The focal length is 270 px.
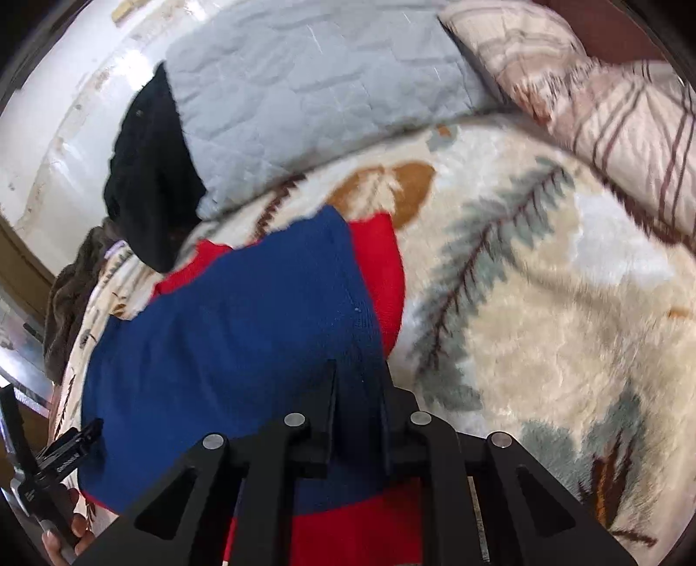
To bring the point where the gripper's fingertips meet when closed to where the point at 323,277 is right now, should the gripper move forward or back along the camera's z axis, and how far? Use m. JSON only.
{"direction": "forward", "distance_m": 0.032}

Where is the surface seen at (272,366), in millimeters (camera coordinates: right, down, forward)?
(-42, 37, 135)

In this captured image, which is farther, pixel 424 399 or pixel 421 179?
pixel 421 179

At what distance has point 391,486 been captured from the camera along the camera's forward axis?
9.1 cm

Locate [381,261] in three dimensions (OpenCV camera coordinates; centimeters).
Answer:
(1.8, -2.3, 16.6)

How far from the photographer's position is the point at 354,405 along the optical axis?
0.111 metres

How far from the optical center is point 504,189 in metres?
0.174

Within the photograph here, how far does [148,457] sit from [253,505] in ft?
0.521

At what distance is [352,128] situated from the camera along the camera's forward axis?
10.86 inches

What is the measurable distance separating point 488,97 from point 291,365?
38.1 centimetres

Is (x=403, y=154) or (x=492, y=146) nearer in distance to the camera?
(x=492, y=146)

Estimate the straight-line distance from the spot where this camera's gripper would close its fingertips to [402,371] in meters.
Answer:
0.025

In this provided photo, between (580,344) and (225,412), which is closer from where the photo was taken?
(580,344)

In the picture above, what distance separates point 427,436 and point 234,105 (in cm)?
38.2

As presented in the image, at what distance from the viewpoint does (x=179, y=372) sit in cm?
15.4

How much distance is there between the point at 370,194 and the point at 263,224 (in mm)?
124

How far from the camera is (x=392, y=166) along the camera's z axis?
0.820ft

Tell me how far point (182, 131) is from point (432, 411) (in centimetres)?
44.6

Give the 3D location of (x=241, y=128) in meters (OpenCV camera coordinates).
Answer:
(-0.139, -0.211, 0.265)

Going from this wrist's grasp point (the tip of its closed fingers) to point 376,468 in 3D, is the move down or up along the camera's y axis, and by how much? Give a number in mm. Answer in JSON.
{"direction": "down", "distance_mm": 35}

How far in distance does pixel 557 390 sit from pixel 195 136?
442mm

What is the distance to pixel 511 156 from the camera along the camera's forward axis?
192 millimetres

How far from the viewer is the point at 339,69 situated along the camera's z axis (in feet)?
0.784

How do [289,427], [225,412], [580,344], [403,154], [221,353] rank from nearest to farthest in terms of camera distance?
[289,427] → [580,344] → [225,412] → [221,353] → [403,154]

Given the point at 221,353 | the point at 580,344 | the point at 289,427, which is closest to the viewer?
the point at 289,427

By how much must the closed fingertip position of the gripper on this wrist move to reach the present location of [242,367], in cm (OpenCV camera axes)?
(-6.4, 0.3, 1.1)

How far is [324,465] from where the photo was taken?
0.064 m
